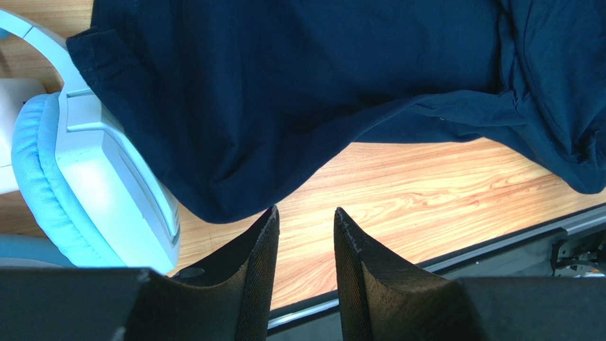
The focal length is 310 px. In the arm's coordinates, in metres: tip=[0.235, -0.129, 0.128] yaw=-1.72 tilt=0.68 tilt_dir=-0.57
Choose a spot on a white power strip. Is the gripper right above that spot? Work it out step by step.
White power strip: pixel (20, 89)
Where the gripper would land: (267, 167)
Error right in the image ≈ -0.139 m
Error up in the image ≈ 0.057 m
Image right, in the arm's axes = (cos(yaw), sin(yaw)) = (cos(-1.72), sin(-1.72)) = (-0.149, -0.989)
Image up, in the arm's axes = (-sin(yaw), cos(yaw)) = (0.989, -0.149)
Move = error right * image right + error up * image up = -0.139 * (-0.149, -0.989) + 0.057 * (0.989, -0.149) = (0.077, 0.129) m
New position = tip + move = (0.235, -0.129) + (0.077, 0.129) = (0.312, 0.000) m
Length of the move = sqrt(0.077^2 + 0.129^2) = 0.150 m
Lined up (within 0.02 m)? 0.150 >= 0.02, so no
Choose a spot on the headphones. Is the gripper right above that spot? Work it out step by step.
Headphones: pixel (100, 201)
Where the gripper would land: (267, 167)
Error right in the image ≈ -0.094 m
Error up in the image ≈ 0.005 m, after correcting for the viewing angle (in raw pixels, the point is below the landing spot)
Image right, in the arm's axes = (cos(yaw), sin(yaw)) = (cos(-1.72), sin(-1.72)) = (-0.149, -0.989)
Image up, in the arm's axes = (-sin(yaw), cos(yaw)) = (0.989, -0.149)
Move = error right * image right + error up * image up = -0.094 * (-0.149, -0.989) + 0.005 * (0.989, -0.149) = (0.019, 0.092) m
New position = tip + move = (0.235, -0.129) + (0.019, 0.092) = (0.254, -0.037) m
Length of the move = sqrt(0.019^2 + 0.092^2) = 0.094 m
Lined up (within 0.02 m)? 0.094 >= 0.02, so no
